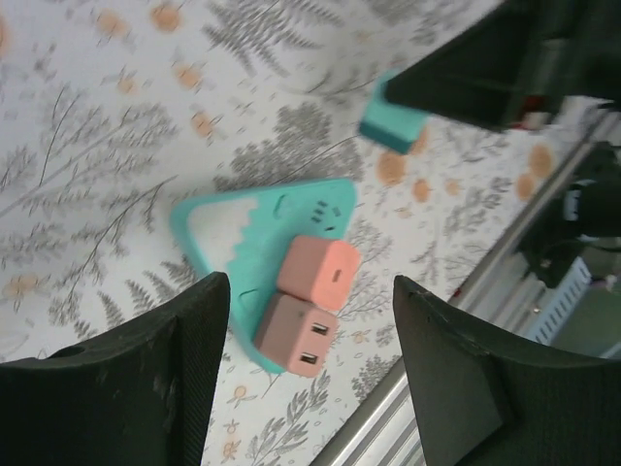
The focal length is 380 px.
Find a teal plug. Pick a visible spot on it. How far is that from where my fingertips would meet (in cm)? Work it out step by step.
Where the fingertips would meet: at (310, 281), depth ≈ 14.9 cm
Teal plug: at (391, 125), depth ≈ 25.5 cm
Ahead = object depth - fingertip depth = 25.5 - 14.9 = 10.6 cm
Right of the fingertips ≈ 5.6 cm
Down from the fingertips ≈ -9.1 cm
Straight-line distance = sqrt(ahead^2 + right^2 + down^2) = sqrt(10.6^2 + 5.6^2 + (-9.1)^2) = 15.1 cm
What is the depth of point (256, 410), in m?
0.290
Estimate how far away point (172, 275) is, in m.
0.268
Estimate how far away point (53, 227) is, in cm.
24.0
